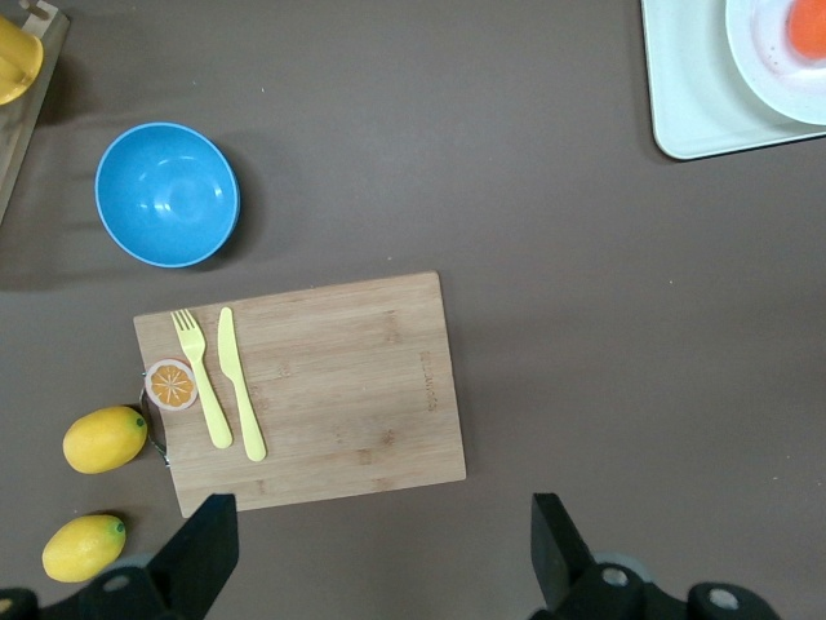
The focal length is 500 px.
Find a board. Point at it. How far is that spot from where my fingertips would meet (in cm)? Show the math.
Where the fingertips would meet: at (385, 504), depth ≈ 16.4 cm
Board: at (336, 388), depth ≈ 54.6 cm
Forward = object depth − fingertip depth = 54.6 − 16.4 = 38.2 cm
Right of the fingertips ≈ -7.8 cm
Down from the fingertips ≈ 1.7 cm
Distance = √(forward² + right² + down²) = √(38.2² + (-7.8)² + 1.7²) = 39.0 cm
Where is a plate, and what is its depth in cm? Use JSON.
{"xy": [762, 58], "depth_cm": 50.7}
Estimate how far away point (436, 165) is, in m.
0.521
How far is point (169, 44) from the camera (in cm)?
49.9
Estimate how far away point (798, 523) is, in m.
0.590
